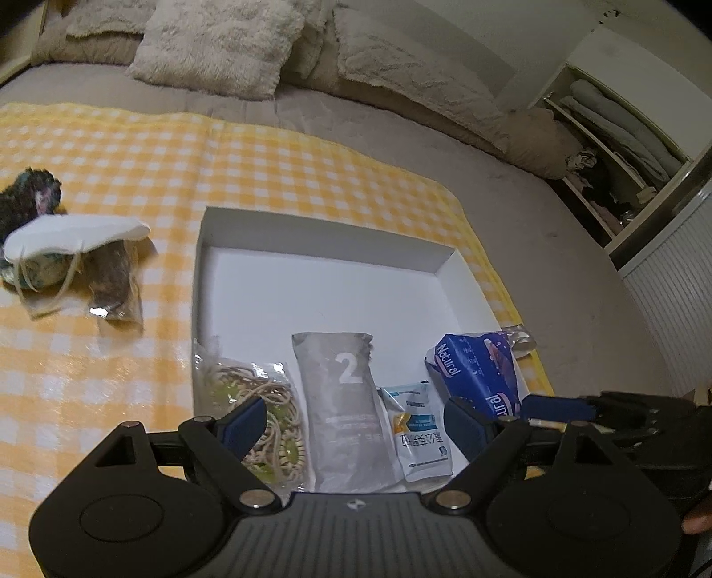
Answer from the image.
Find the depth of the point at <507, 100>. 121.5 cm
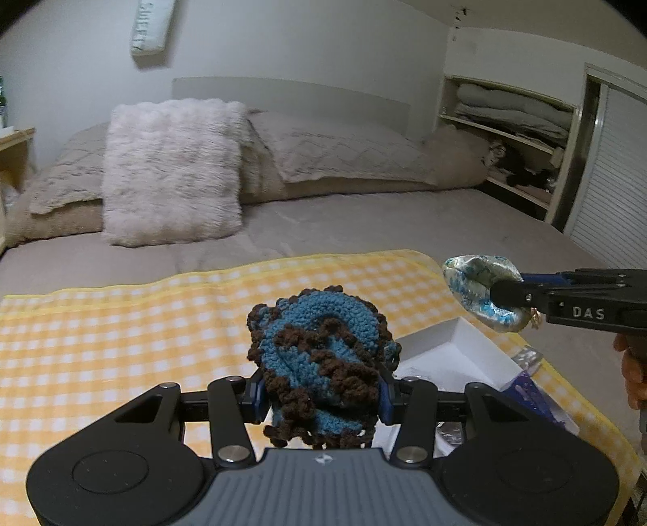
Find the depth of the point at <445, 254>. 74.1 cm
